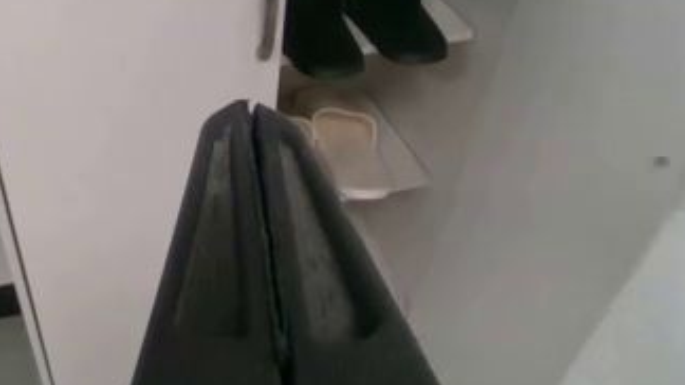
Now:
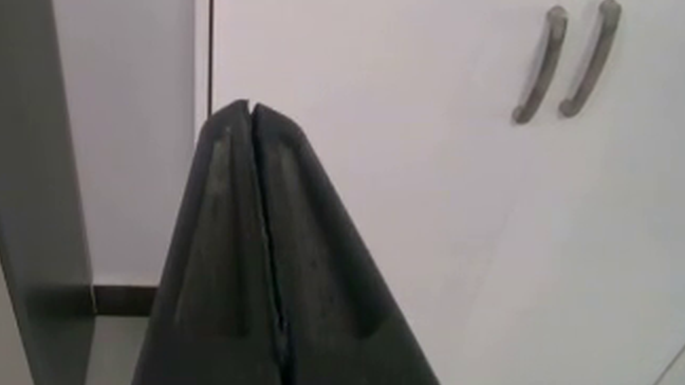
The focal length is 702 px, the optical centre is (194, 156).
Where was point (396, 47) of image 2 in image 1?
[138, 6]
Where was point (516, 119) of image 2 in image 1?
[260, 57]
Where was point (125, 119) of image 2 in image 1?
out of view
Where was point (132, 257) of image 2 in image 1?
out of view
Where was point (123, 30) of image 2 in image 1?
out of view
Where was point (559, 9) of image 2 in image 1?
out of view
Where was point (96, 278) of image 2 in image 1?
out of view
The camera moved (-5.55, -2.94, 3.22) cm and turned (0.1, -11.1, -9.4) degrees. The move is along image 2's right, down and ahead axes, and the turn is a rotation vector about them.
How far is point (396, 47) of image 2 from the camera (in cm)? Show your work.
Same point in image 1: (138, 6)
Lens distortion: small
With the camera's turn undone = (138, 6) rotated by (-0.1, 11.1, 9.4) degrees = (299, 10)
Disparity in x = 299 - 396 = -97 px
Pixels from centre = 299 - 194 = 105 px
Depth = (focal length * move right - pixels from centre * move ahead) / disparity = (702 * (-5.55) - 105 * 3.22) / (-97) = (-3896.1 - 338.1) / (-97) = -4234.2 / (-97) = 43.7 cm
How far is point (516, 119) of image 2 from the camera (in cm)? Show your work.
Same point in image 1: (260, 57)
Lens distortion: small
With the camera's turn undone = (260, 57) rotated by (-0.1, 11.1, 9.4) degrees = (417, 78)
Disparity in x = 417 - 516 = -99 px
Pixels from centre = 417 - 194 = 223 px
Depth = (focal length * move right - pixels from centre * move ahead) / disparity = (702 * (-5.55) - 223 * 3.22) / (-99) = (-3896.1 - 718.06) / (-99) = -4614.16 / (-99) = 46.6 cm
